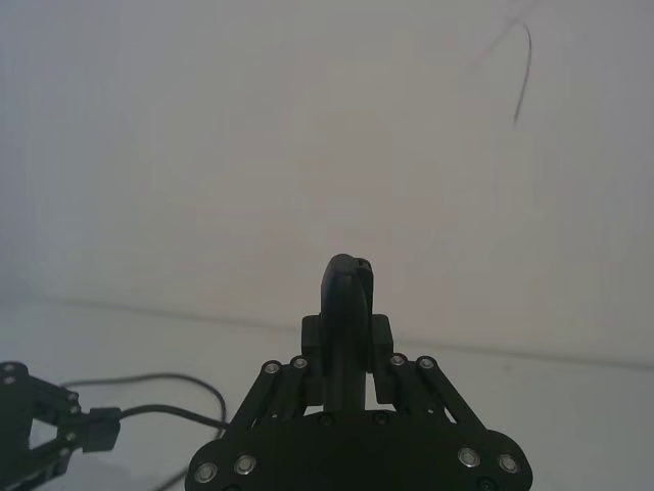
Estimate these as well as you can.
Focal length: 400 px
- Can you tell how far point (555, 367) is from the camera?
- Measured from the camera, point (555, 367) is 43.6 centimetres away.
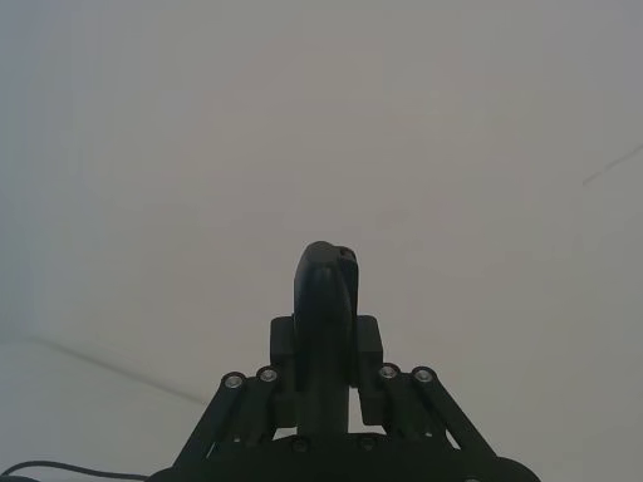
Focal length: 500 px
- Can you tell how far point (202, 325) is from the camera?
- Measured from the camera, point (202, 325) is 62.6 centimetres away.
